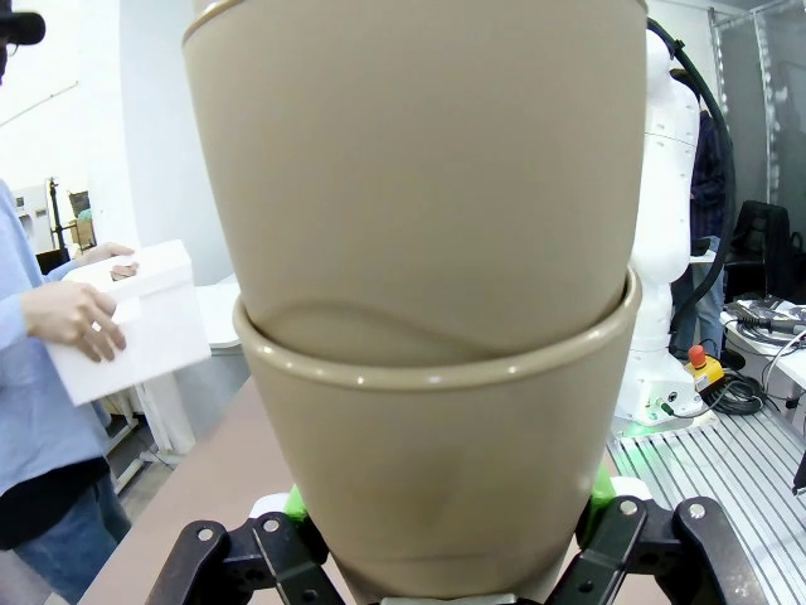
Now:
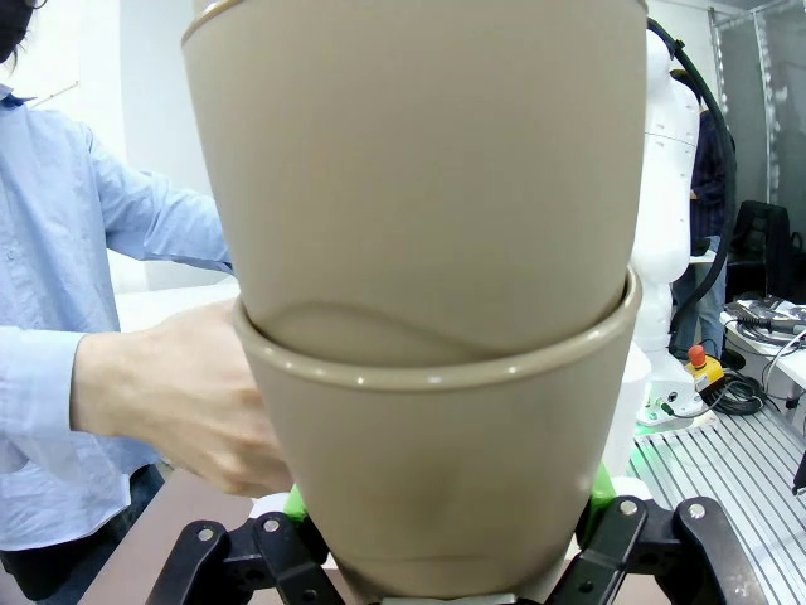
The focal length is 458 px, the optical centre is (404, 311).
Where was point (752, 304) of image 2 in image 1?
[752, 304]
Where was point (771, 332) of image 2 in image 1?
[771, 332]
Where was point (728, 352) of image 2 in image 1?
[728, 352]
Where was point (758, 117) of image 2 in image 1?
[758, 117]
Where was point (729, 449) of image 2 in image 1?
[729, 449]
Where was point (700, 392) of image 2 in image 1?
[700, 392]
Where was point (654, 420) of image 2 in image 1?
[654, 420]
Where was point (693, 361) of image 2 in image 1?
[693, 361]
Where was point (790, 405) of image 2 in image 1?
[790, 405]
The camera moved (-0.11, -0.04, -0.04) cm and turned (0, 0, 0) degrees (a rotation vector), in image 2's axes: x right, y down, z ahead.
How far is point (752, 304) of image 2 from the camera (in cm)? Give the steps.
Match in image 1: (752, 304)
Lens distortion: too large to triangulate
Depth by eye ≈ 99.6 cm
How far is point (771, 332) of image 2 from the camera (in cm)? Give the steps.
Match in image 1: (771, 332)
Lens distortion: too large to triangulate
Depth by eye ≈ 86.4 cm
